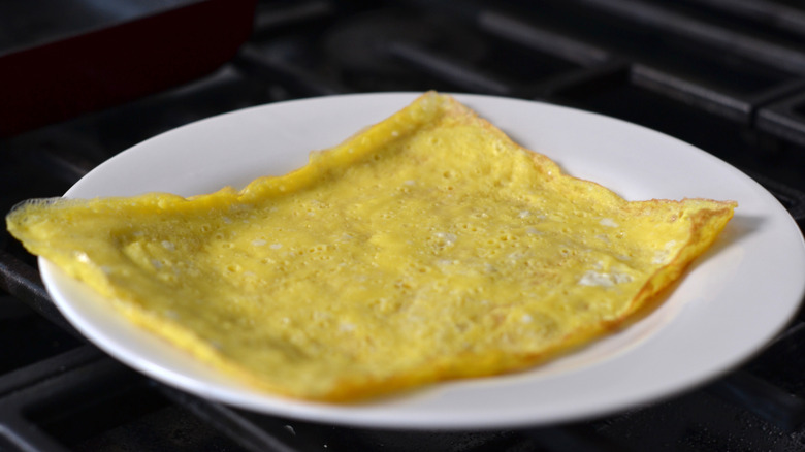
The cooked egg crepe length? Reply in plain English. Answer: It's 235mm long.
